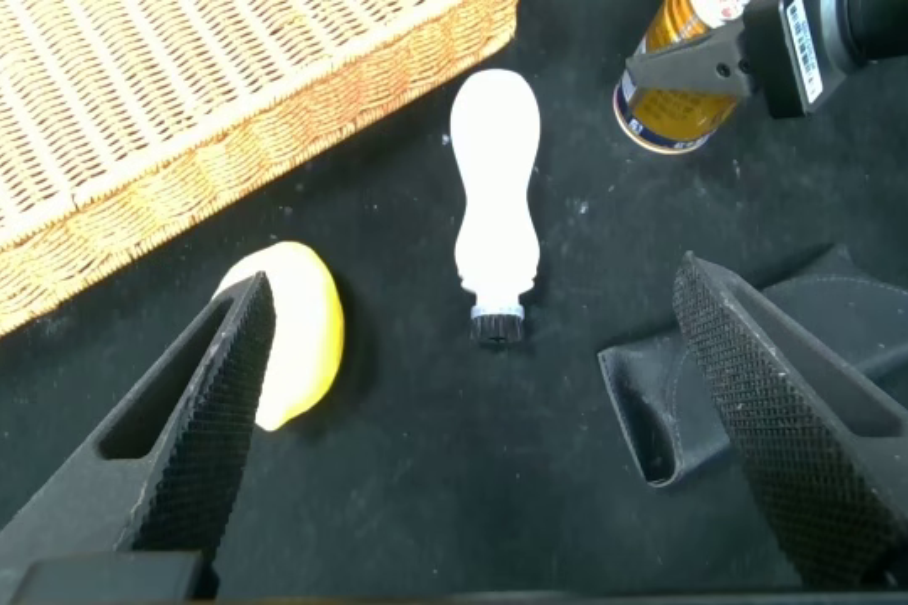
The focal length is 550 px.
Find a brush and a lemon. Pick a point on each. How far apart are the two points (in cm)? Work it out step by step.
Brush: at (493, 185), depth: about 28.9 cm
Lemon: at (303, 333), depth: about 24.4 cm
Gap across the image: about 11.8 cm
Depth gap = 28.9 - 24.4 = 4.5 cm
Distance = sqrt(gap across the image^2 + depth gap^2) = sqrt(11.8^2 + 4.5^2) = 12.6 cm
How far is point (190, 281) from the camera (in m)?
0.299
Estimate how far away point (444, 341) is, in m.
0.294
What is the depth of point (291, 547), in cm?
26.4
